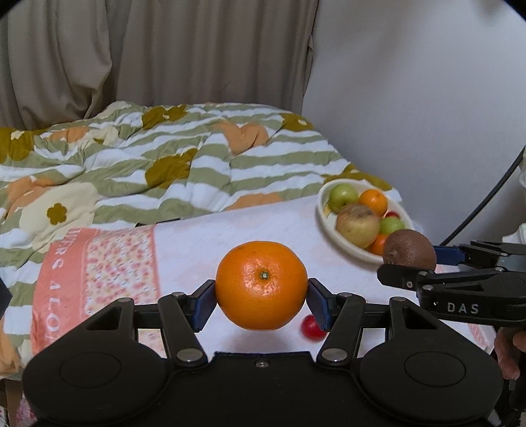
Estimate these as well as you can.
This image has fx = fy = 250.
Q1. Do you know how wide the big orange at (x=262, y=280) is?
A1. 5 centimetres

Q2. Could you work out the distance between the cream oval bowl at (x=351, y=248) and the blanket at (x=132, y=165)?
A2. 70 centimetres

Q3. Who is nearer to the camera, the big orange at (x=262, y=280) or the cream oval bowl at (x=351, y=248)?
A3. the big orange

